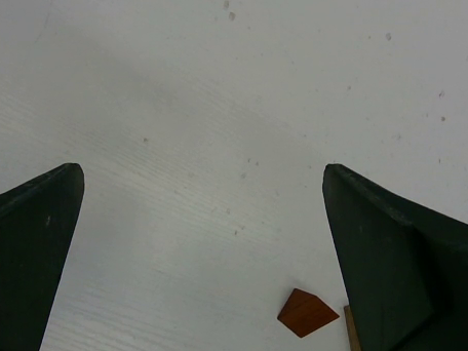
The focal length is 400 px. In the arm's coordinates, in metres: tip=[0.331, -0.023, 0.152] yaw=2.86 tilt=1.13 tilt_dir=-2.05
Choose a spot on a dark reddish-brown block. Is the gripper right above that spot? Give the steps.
Dark reddish-brown block: pixel (304, 313)
Going straight down, the gripper lands at: (126, 209)
Gap right in the image ≈ 0.146 m
Gap up in the image ≈ -0.082 m
Image right, in the arm's axes = (cos(yaw), sin(yaw)) = (cos(2.86), sin(2.86)) = (-0.961, 0.278)
Image up, in the arm's axes = (-sin(yaw), cos(yaw)) = (-0.278, -0.961)
Move = gap right * image right + gap up * image up = 0.146 * (-0.961, 0.278) + (-0.082) * (-0.278, -0.961) = (-0.118, 0.119) m
Target = tip + move = (0.331, -0.023) + (-0.118, 0.119) = (0.213, 0.096) m
Length of the move = sqrt((-0.118)^2 + 0.119^2) = 0.168 m
Lined up (within 0.02 m)? 0.168 >= 0.02, so no
